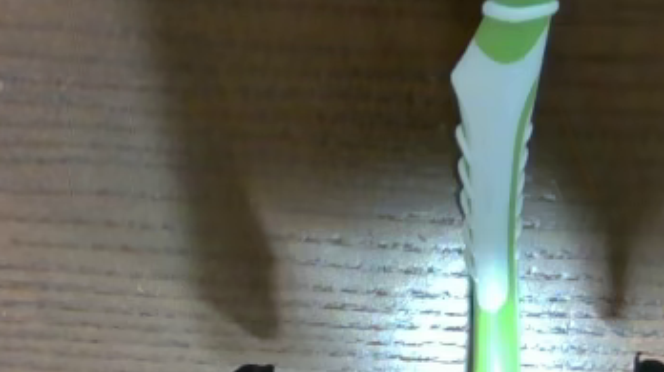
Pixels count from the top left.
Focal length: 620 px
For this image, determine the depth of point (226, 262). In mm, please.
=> Approximately 105 mm
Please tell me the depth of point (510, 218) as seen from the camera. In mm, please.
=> Approximately 83 mm
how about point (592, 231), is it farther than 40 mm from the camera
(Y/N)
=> Y
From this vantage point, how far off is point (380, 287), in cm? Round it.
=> Approximately 10 cm
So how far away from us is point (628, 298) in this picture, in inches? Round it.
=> Approximately 4 in
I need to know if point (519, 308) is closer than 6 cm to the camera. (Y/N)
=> N
